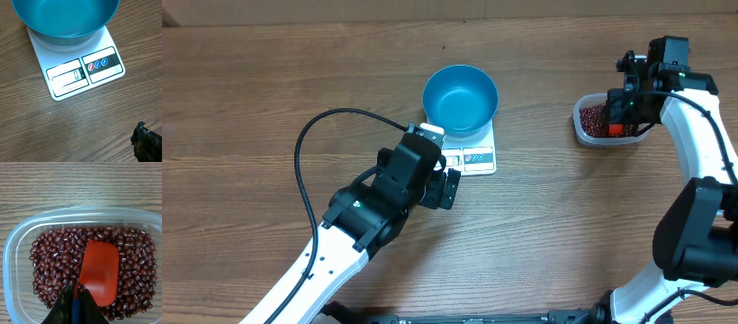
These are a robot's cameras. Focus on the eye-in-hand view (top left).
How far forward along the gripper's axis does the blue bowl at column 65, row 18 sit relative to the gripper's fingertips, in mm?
236 millimetres
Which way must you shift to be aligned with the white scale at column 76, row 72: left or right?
right
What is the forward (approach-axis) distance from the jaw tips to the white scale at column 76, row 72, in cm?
18.6 centimetres
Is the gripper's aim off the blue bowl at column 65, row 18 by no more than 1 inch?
nope
